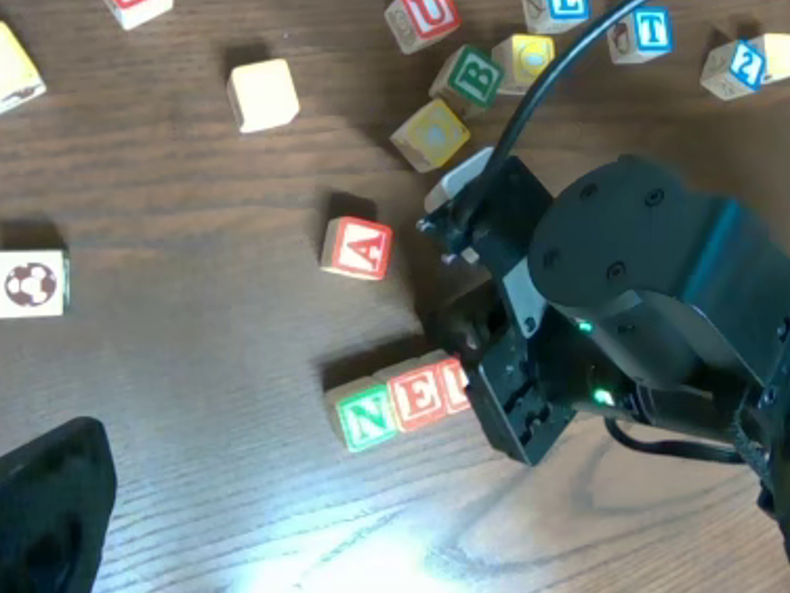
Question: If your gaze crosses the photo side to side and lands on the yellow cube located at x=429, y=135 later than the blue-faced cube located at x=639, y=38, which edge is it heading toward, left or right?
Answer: left

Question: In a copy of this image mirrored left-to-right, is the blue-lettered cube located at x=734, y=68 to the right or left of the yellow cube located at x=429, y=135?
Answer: left

